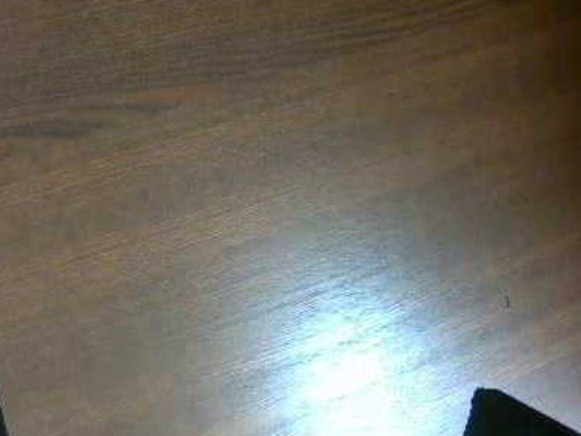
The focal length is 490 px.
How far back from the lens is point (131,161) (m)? 0.301 m
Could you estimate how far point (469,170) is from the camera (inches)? 15.2 in
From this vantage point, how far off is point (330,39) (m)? 0.337 m
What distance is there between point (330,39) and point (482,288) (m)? 0.226 m
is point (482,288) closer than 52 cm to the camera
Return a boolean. True
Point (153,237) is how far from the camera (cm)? 31.1 cm
